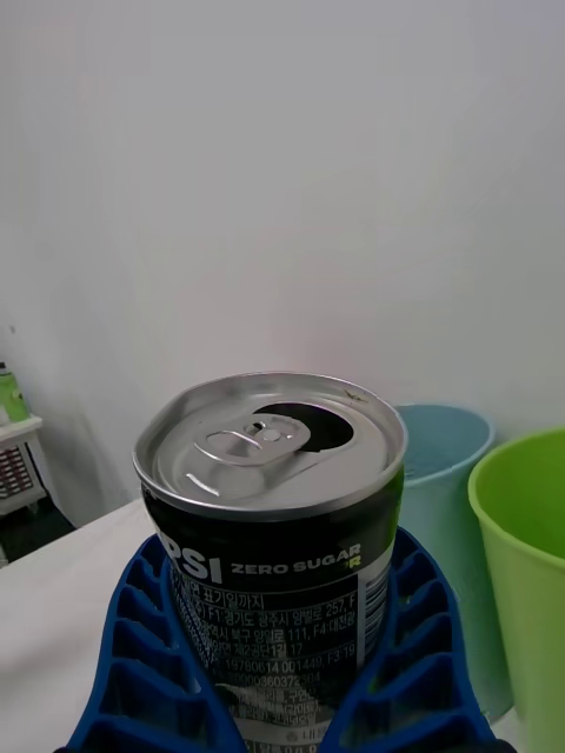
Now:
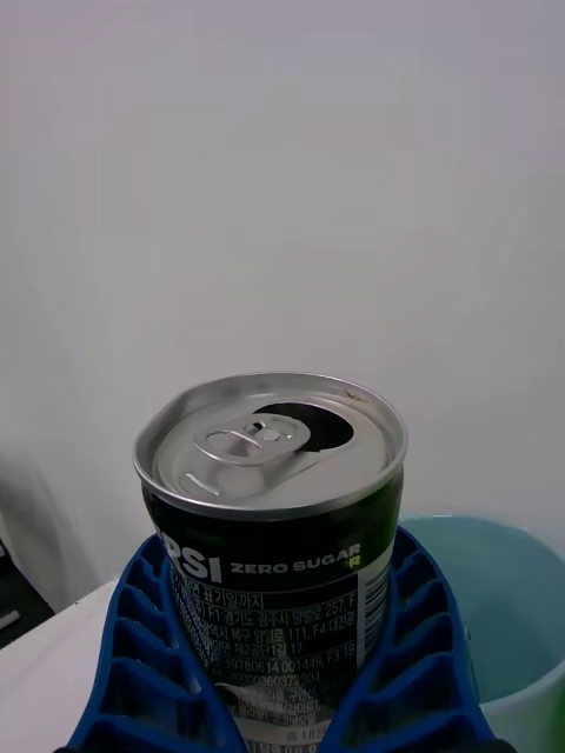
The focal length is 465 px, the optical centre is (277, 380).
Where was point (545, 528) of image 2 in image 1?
[487, 409]
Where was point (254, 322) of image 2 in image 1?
[278, 260]
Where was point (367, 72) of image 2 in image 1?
[365, 58]
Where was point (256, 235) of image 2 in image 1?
[281, 188]
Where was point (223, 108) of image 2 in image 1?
[257, 83]
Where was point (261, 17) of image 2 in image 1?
[288, 10]
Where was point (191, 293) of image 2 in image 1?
[228, 238]
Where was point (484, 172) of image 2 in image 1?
[445, 135]
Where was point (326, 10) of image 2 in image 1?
[337, 8]
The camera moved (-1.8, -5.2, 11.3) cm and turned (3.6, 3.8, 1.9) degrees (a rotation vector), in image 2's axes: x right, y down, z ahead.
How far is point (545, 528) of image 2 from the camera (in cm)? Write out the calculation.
Match in image 1: (487, 409)
Lens distortion: small
Corrected for the turn = (487, 409) rotated by (-3.6, -3.8, -1.9) degrees = (453, 431)
Parallax in y = 431 - 528 = -97 px
Pixels from centre = 431 - 380 = 51 px
Depth = (focal length * move down - pixels from centre * move ahead) / parallax = (465 * (-5.2) - 51 * 11.3) / (-97) = (-2418 - 576.3) / (-97) = -2994.3 / (-97) = 30.9 cm
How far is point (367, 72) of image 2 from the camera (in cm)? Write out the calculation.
Match in image 1: (365, 58)
Lens distortion: too large to triangulate
Estimated depth: about 29.0 cm
